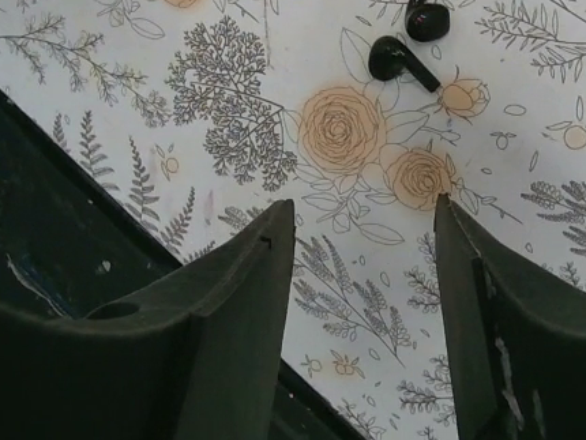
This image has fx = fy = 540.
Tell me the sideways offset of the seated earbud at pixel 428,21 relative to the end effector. That's 24 mm to the right.
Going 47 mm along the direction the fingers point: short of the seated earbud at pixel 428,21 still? Yes.
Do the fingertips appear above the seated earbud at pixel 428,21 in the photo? No.
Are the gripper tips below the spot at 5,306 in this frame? No.
